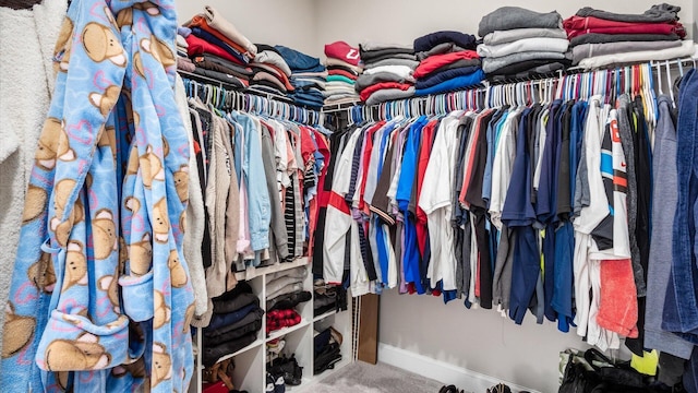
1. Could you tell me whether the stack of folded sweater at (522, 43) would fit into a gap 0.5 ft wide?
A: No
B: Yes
A
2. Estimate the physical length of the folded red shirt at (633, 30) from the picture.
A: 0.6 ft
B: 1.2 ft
B
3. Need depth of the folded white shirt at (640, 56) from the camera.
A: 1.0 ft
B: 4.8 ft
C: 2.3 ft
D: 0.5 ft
B
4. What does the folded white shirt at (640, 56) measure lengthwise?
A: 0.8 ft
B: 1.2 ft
B
